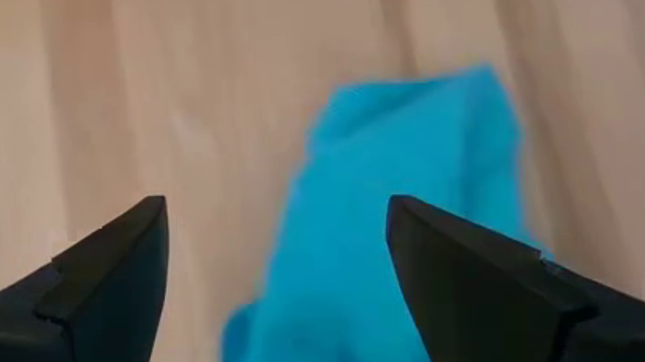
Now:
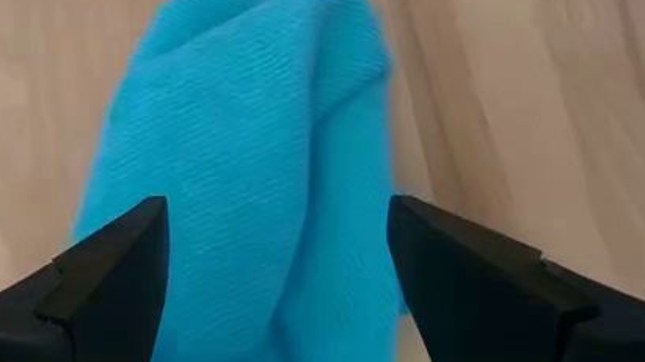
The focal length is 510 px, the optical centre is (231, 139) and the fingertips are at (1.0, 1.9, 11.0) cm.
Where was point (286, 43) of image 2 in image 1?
[436, 128]
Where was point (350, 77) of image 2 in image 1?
[488, 155]
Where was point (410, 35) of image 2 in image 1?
[538, 121]
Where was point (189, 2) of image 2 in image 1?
[356, 93]
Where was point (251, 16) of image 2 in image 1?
[408, 106]
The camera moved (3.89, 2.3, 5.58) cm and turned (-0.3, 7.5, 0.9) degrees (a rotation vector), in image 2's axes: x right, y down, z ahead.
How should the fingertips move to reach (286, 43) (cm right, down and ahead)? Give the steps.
In image 1: (436, 128)
Lens distortion: small
Without the rotation = (436, 128) rotated by (0.3, -7.5, -0.9) degrees = (362, 123)
Parallax in y = 123 - 43 = 80 px
Pixels from centre = 123 - 139 = -16 px
Depth = (focal length * move down - pixels from centre * move ahead) / parallax = (510 * 2.3 - (-16) * 5.58) / 80 = (1173 - (-89.28)) / 80 = 1262.28 / 80 = 15.8 cm
Right of the camera = (x - centre x) * depth / focal length = (286 - 231) * 15.8 / 510 = 1.7 cm
Down from the camera = (y - centre y) * depth / focal length = (43 - 139) * 15.8 / 510 = -3.0 cm
Offset = (right, down, depth) - fingertips = (1.7, -3.0, 15.8) - (1.0, 1.9, 11.0) = (0.7, -4.9, 4.8) cm
Between the fingers? no
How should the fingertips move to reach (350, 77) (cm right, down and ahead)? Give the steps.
In image 1: (488, 155)
Lens distortion: small
Without the rotation = (488, 155) rotated by (0.3, -7.5, -0.9) degrees = (409, 148)
Parallax in y = 148 - 77 = 71 px
Pixels from centre = 148 - 139 = 9 px
Depth = (focal length * move down - pixels from centre * move ahead) / parallax = (510 * 2.3 - 9 * 5.58) / 71 = (1173 - 50.22) / 71 = 1122.78 / 71 = 15.8 cm
Right of the camera = (x - centre x) * depth / focal length = (350 - 231) * 15.8 / 510 = 3.7 cm
Down from the camera = (y - centre y) * depth / focal length = (77 - 139) * 15.8 / 510 = -1.9 cm
Offset = (right, down, depth) - fingertips = (3.7, -1.9, 15.8) - (1.0, 1.9, 11.0) = (2.7, -3.8, 4.8) cm
Between the fingers? no
